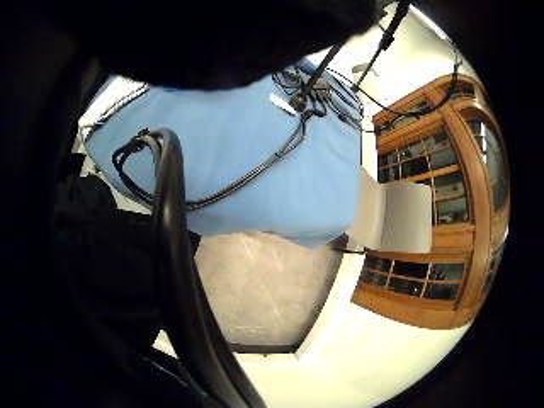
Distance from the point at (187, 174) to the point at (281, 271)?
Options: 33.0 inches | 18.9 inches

33.0 inches

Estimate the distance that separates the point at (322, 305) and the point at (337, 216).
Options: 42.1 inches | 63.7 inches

42.1 inches

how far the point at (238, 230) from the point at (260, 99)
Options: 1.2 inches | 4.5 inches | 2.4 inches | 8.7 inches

8.7 inches

